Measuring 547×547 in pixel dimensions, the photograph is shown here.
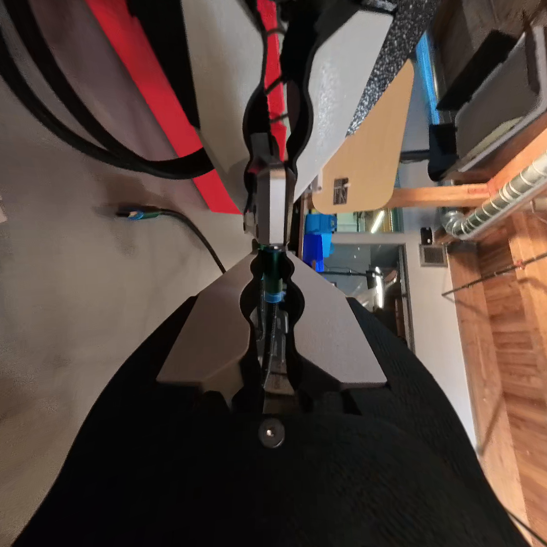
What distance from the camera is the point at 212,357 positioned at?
71 millimetres

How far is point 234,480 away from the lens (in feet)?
0.14

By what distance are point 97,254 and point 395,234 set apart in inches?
181.48

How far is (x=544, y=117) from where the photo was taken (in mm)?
2119

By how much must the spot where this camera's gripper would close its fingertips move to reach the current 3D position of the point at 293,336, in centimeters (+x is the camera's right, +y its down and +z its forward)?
(0.7, 3.5, -7.5)

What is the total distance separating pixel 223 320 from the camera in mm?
84

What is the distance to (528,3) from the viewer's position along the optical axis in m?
2.86

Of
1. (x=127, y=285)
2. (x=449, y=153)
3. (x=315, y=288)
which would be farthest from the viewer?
(x=449, y=153)

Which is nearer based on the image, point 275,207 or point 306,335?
point 306,335

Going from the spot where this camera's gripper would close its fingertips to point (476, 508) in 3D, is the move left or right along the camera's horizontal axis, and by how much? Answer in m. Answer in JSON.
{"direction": "right", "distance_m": 0.037}

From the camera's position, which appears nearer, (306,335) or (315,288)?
(306,335)

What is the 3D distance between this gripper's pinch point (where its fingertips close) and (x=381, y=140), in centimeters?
60.8

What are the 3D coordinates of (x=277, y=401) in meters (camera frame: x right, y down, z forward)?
(0.067, 2.076, 3.728)

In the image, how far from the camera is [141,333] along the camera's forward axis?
0.720 feet

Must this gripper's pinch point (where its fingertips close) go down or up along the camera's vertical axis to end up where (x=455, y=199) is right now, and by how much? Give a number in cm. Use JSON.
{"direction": "up", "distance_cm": 87.3}

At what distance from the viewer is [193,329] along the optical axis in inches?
3.18

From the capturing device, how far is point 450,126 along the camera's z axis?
786mm

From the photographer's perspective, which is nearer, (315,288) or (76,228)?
(315,288)

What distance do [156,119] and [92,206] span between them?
0.12 m

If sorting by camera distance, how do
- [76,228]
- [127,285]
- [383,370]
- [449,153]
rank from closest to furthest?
[383,370] → [76,228] → [127,285] → [449,153]

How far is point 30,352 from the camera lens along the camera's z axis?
5.27 inches

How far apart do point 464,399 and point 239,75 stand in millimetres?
4568

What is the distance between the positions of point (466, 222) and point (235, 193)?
11.592 ft

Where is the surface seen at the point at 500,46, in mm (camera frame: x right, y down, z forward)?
(571, -571, 577)

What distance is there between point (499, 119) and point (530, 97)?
0.08m

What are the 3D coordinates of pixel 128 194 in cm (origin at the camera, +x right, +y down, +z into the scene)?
(-12.6, -6.9, 20.0)

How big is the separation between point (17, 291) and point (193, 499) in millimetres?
156
